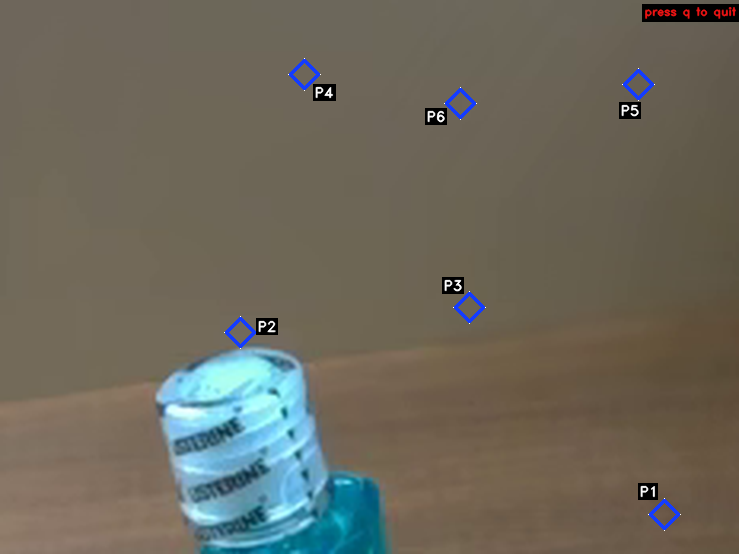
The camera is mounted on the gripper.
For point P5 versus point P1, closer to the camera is point P1.
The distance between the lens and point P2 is 0.629 m.
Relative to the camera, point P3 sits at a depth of 0.619 m.
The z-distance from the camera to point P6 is 0.574 m.
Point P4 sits 0.569 m from the camera.
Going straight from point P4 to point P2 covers 0.161 m.
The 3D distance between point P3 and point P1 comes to 0.216 m.
